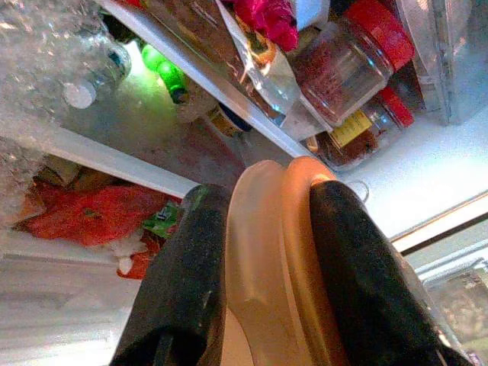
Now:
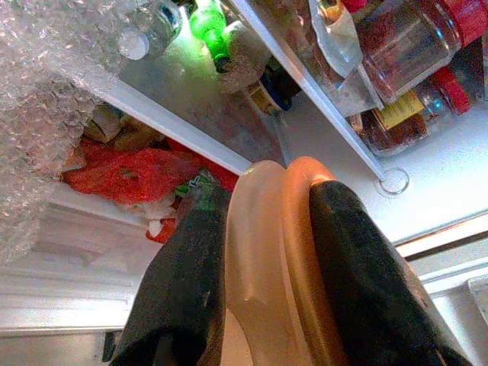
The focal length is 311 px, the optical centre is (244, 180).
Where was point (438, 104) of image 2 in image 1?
[384, 120]
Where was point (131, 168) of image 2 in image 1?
[94, 208]
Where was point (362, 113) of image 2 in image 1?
[316, 135]
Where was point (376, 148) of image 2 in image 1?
[333, 164]
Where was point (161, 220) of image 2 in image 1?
[131, 256]
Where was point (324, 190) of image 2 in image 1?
on the gripper
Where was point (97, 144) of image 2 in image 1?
[56, 188]
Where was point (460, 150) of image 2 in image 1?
[411, 159]
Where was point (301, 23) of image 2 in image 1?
[235, 72]
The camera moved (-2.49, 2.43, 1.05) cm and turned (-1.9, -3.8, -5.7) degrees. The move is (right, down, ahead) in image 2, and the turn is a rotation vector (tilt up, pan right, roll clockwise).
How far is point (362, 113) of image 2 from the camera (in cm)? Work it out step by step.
Match in image 1: (316, 135)
Lens distortion: small
Corrected for the turn = (316, 135) rotated by (1.9, 3.8, 5.7) degrees = (343, 132)
Parallax in x = 343 - 362 = -19 px
Pixels from centre = 343 - 244 = 99 px
Depth = (focal length × move right - pixels from centre × move ahead) / parallax = (311 × (-2.49) - 99 × 1.05) / (-19) = (-774.39 - 103.95) / (-19) = -878.34 / (-19) = 46.2 cm
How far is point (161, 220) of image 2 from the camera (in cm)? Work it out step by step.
Match in image 1: (131, 256)
Lens distortion: small
Corrected for the turn = (131, 256) rotated by (1.9, 3.8, 5.7) degrees = (148, 233)
Parallax in x = 148 - 161 = -13 px
Pixels from centre = 148 - 244 = -96 px
Depth = (focal length × move right - pixels from centre × move ahead) / parallax = (311 × (-2.49) - (-96) × 1.05) / (-13) = (-774.39 - (-100.8)) / (-13) = -673.59 / (-13) = 51.8 cm
